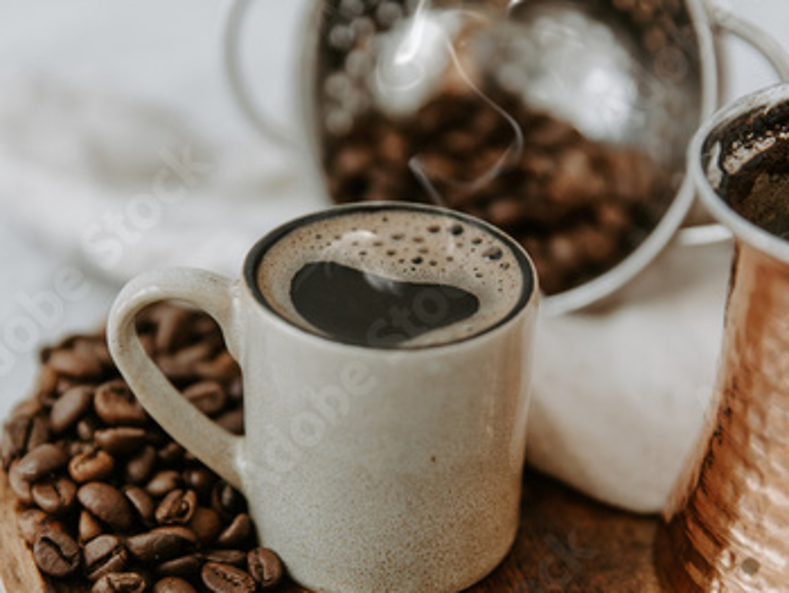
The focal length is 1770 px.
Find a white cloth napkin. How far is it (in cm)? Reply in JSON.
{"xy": [240, 195], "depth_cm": 45.8}
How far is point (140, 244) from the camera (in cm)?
42.6
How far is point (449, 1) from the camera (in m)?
0.425
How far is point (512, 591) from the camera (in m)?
0.330
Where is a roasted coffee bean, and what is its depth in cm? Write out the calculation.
Location: (161, 544)
Edge pixels: (127, 546), (197, 540)
Size in pixels = √((197 - 127)² + (546 - 540)²) = 70 px
Physical size ≈ 1.3 cm
Depth = focal length × physical size / size in pixels = 1770 × 1.3 / 70 = 32.9 cm
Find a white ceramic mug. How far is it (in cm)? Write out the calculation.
Location: (357, 425)
Edge pixels: (127, 285), (515, 528)
Size in pixels = √((515 - 127)² + (528 - 285)²) = 458 px
Physical size ≈ 8.1 cm
Depth = focal length × physical size / size in pixels = 1770 × 8.1 / 458 = 31.3 cm
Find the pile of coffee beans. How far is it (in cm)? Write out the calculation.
Location: (506, 176)
Edge pixels: (325, 140), (659, 217)
Size in pixels = √((659 - 325)² + (217 - 140)²) = 343 px
Physical size ≈ 8.0 cm
Depth = focal length × physical size / size in pixels = 1770 × 8.0 / 343 = 41.3 cm
